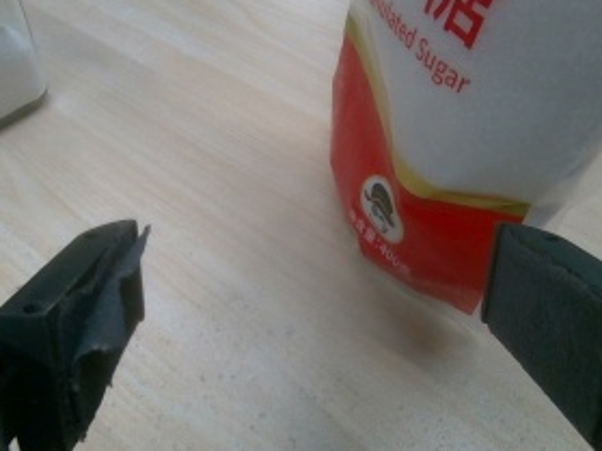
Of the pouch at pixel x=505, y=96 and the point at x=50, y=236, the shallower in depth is the pouch at pixel x=505, y=96.
